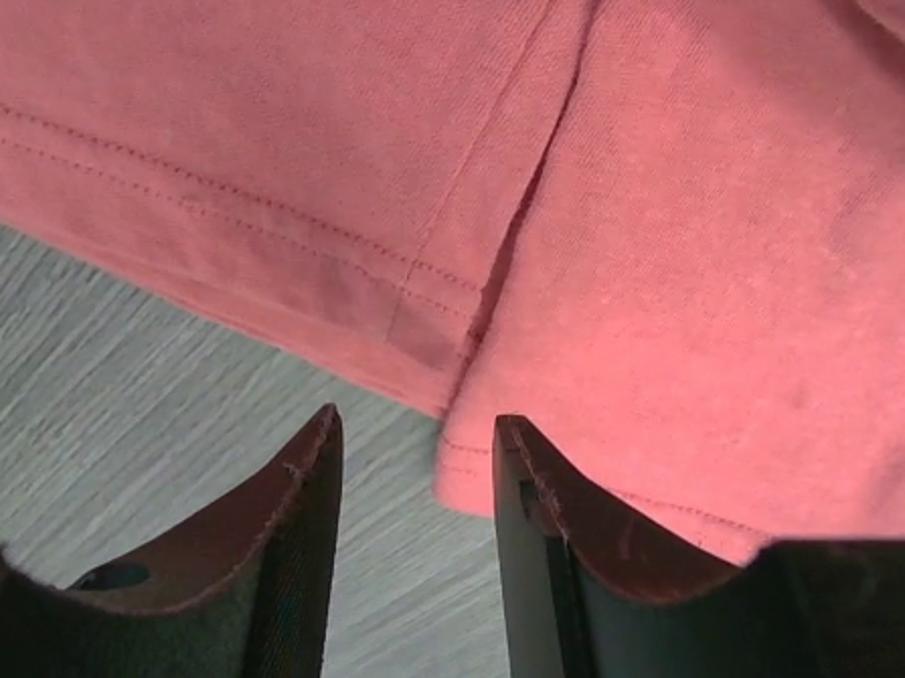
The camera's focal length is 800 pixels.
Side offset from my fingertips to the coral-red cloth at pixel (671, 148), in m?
0.046 m to the right, approximately.
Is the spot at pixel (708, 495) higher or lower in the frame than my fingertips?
In the frame, the spot at pixel (708, 495) appears lower than the fingertips.
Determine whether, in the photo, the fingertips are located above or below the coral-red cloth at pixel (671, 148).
The fingertips appear below the coral-red cloth at pixel (671, 148) in the photo.
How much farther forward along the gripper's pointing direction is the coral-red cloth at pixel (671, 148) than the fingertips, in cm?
It's 3.6 cm.
